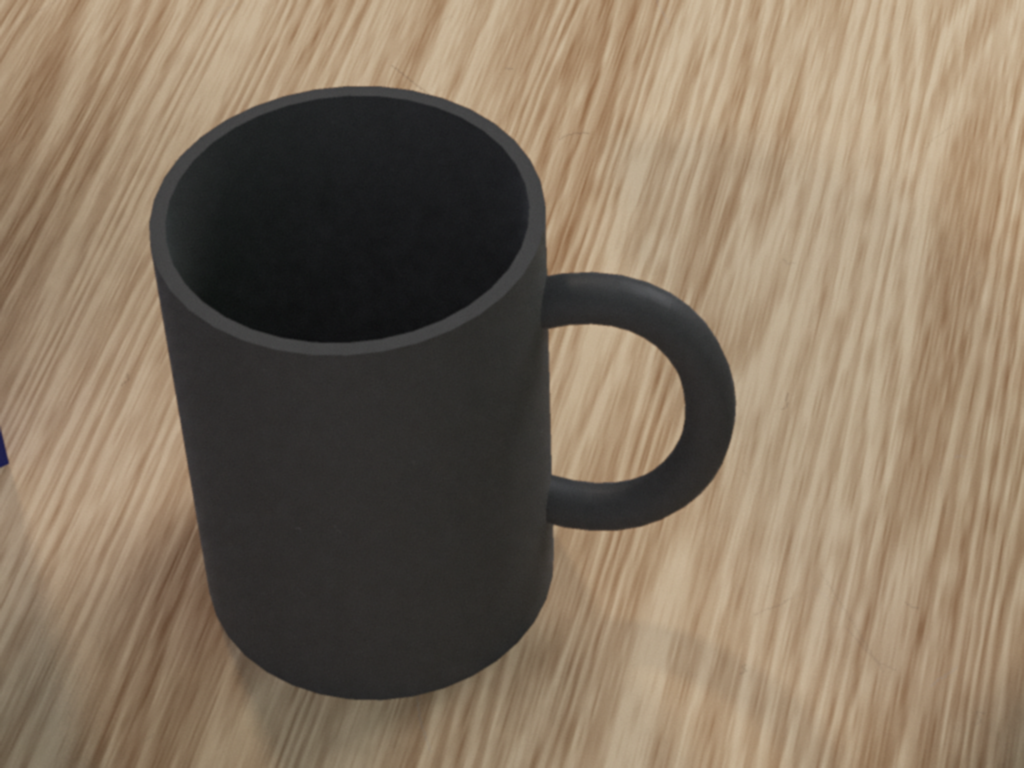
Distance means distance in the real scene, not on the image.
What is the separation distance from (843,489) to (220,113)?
0.194 m

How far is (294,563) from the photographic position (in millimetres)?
515

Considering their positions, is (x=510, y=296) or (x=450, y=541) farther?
(x=450, y=541)

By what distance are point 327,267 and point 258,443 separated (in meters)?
0.068

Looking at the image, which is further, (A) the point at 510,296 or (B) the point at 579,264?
(B) the point at 579,264

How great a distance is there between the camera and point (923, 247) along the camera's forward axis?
0.630 m

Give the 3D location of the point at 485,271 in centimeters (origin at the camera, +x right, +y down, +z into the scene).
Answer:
(-0.5, -2.3, 53.9)

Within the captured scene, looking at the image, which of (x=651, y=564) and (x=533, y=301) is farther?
(x=651, y=564)

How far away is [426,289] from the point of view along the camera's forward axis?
21.80 inches

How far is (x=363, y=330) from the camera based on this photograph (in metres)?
0.565

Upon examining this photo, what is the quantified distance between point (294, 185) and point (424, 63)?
15.7 centimetres

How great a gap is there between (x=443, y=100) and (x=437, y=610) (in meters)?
0.100

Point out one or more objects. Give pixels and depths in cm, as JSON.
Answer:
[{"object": "mug", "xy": [404, 441], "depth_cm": 48.8}]

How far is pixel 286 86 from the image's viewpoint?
26.64 inches

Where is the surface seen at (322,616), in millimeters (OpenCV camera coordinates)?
(-37, 46, 524)

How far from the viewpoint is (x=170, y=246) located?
0.501 m

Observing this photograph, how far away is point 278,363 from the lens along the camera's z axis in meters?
0.474

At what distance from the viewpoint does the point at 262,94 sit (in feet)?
2.214
